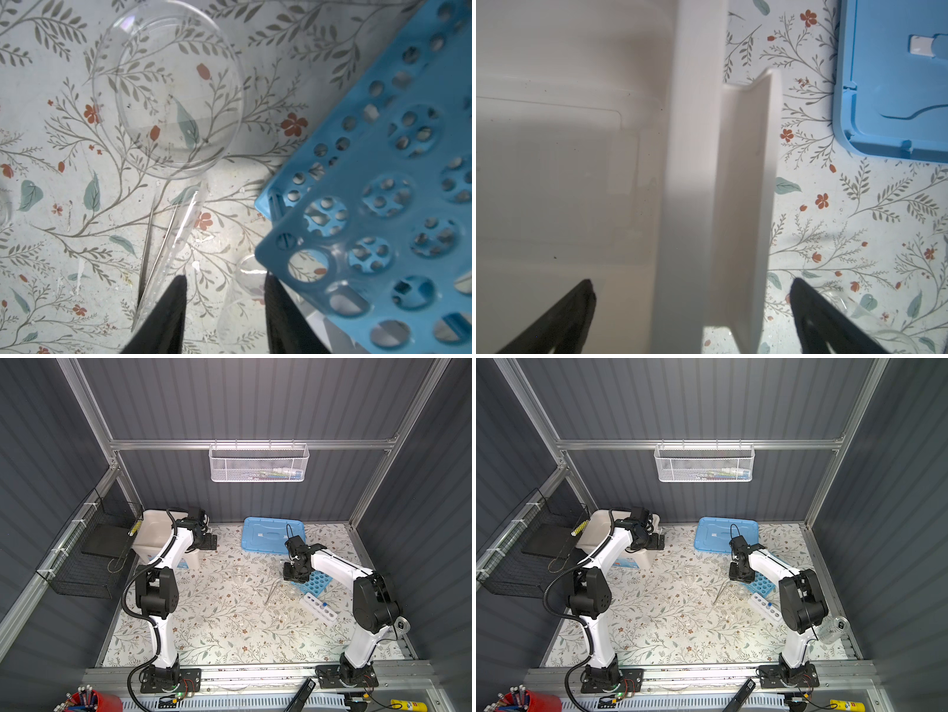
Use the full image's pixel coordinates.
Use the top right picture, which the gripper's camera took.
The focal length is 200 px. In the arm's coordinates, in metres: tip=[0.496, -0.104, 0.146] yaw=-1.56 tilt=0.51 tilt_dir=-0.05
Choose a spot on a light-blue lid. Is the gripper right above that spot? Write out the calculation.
Light-blue lid: at (913, 91)
Where the gripper would land: (685, 231)
Offset right in the image ≈ 0.260 m
Offset up in the image ≈ 0.145 m
Image right, in the arm's axes = (cos(yaw), sin(yaw)) = (cos(-1.56), sin(-1.56)) = (0.011, -1.000)
Image up, in the arm's axes = (-sin(yaw), cos(yaw)) = (1.000, 0.011)
Move = offset right · image right + offset up · image up = 0.260 · (0.011, -1.000) + 0.145 · (1.000, 0.011) = (0.148, -0.258) m
New position = tip + move = (0.496, -0.104) + (0.148, -0.258) = (0.644, -0.362) m
Length of the move = √(0.148² + (-0.258)²) = 0.297 m
Lined up (within 0.02 m)? 0.297 ≥ 0.02, so no
